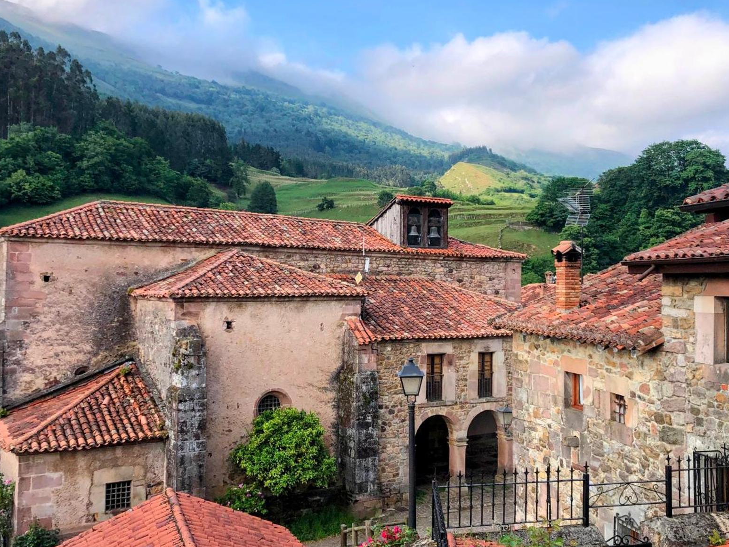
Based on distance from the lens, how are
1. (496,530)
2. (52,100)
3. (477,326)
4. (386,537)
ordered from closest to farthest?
(496,530), (386,537), (477,326), (52,100)

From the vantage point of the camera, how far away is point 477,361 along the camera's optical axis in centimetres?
1978

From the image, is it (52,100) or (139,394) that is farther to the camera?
(52,100)

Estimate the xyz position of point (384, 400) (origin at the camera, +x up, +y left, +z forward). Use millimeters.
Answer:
(-3897, -628, 18132)

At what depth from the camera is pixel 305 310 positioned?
1720 cm

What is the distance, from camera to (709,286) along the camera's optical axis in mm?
8627

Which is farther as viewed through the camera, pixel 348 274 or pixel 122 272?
pixel 348 274

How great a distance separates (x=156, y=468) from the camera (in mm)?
15178

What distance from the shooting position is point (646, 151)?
233 feet

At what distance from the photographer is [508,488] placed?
1783 centimetres

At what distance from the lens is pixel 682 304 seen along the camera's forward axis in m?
9.17

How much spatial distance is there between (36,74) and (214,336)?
75.3 metres

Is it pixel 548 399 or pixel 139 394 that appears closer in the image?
pixel 548 399

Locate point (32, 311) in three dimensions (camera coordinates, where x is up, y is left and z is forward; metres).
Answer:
(-1.08, 9.36, 17.11)

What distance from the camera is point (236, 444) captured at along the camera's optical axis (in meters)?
16.2

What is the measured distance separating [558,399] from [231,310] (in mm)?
8750

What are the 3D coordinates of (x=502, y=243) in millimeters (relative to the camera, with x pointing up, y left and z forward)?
(2935, -13698, 57884)

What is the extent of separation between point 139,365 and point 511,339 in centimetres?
1174

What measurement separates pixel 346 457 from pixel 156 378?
5.77 m

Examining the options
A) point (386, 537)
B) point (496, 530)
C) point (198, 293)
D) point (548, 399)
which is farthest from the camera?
point (198, 293)

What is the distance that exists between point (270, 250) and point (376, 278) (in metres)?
4.30

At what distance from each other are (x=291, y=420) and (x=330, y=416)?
59.8 inches

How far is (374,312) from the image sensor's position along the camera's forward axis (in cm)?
1944
